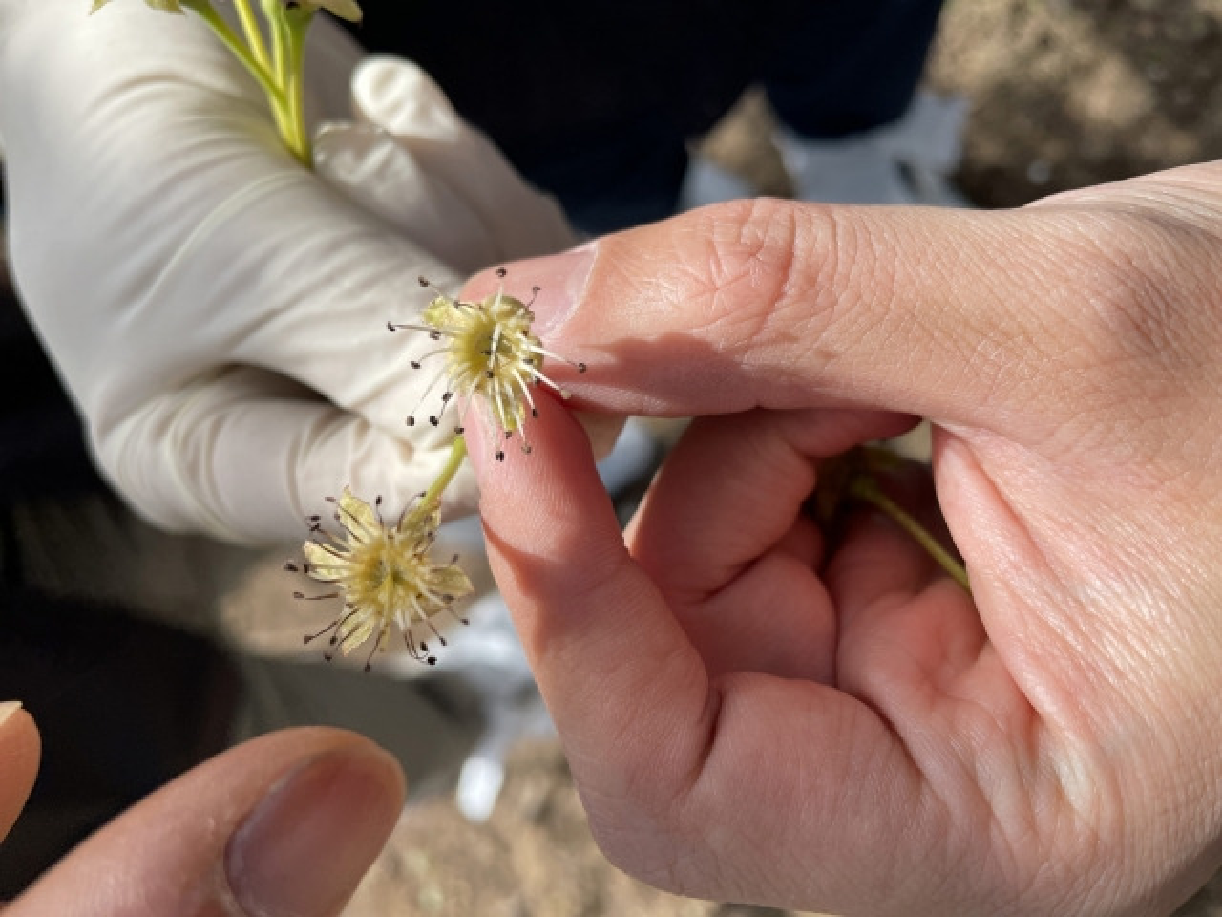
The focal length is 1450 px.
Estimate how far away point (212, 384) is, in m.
0.196
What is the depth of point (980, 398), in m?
0.141
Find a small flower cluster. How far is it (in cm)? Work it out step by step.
Pixel: (403, 547)
Edge pixels: (350, 650), (503, 272)
Apparent size = √((503 − 350)² + (650 − 272)²) = 408 px
Real size ≈ 4.1 cm
Distance = focal length × real size ÷ apparent size = 1450 × 4.1 ÷ 408 = 14.6 cm
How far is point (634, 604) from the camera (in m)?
0.146
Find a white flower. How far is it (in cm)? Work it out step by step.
Pixel: (487, 358)
Edge pixels: (422, 277), (529, 449)
Apparent size = √((529 − 422)² + (449 − 277)²) = 203 px
Real size ≈ 2.0 cm
Distance = focal length × real size ÷ apparent size = 1450 × 2.0 ÷ 203 = 14.3 cm
